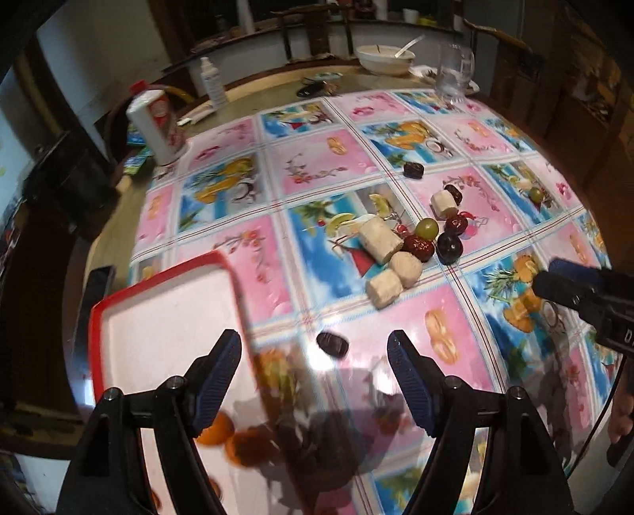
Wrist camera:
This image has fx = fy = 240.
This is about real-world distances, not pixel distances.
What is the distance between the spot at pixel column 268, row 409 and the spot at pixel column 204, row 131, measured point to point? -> 52.3cm
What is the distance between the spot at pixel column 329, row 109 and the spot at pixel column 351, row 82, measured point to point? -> 19.0cm
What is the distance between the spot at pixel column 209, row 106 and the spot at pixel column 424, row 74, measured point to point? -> 63.1cm
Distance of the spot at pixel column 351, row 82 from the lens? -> 47.7cm
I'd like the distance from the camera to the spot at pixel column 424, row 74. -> 49.1cm
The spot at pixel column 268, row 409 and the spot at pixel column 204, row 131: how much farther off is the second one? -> 25.3cm
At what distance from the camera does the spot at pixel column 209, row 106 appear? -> 53.2cm
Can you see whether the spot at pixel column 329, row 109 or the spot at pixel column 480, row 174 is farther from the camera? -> the spot at pixel column 329, row 109
